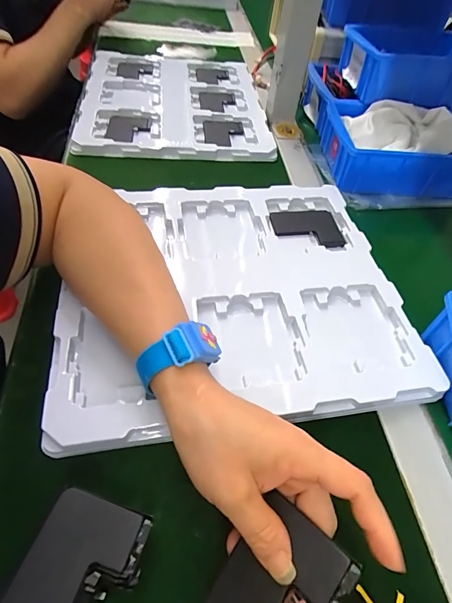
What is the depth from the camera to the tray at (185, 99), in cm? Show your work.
Edge pixels: (69, 139), (277, 147)
Real span across the line of sight ≈ 34.1 cm
Span in pixels = √((277 - 69)² + (147 - 139)²) = 208 px
Focal length ≈ 360 px
Distance from the camera = focal length · real span / span in pixels = 360 · 34.1 / 208 = 59.0 cm
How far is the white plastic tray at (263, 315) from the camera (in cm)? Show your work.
Edge pixels: (41, 441), (449, 381)
Real span across the line of sight ≈ 40.2 cm
Span in pixels = √((449 - 41)² + (441 - 381)²) = 412 px
Distance from the camera = focal length · real span / span in pixels = 360 · 40.2 / 412 = 35.1 cm
